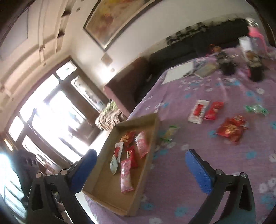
distance camera the shallow cardboard box @ (148, 165)
Give it in centimetres. Roughly is fine. Digits only.
22
distance camera the small red packet @ (213, 110)
Give it in centimetres. Roughly is fine. Digits only.
22
i need the depth for the white-and-red packet @ (198, 111)
Give it in centimetres. Roughly is fine. Digits only.
25
what depth is the pale green-white packet @ (114, 164) at
Give it in centimetres. Roughly is fine. Digits only.
29
I need the actual distance from the shallow cardboard box @ (148, 165) to the pink packet @ (126, 175), not the on-screen one. Give it in centimetres. Roughly is fine. Digits only.
6
Please report the distance between the lens and the point at (190, 95). Give it in centimetres. Roughly is fine. Digits only.
34
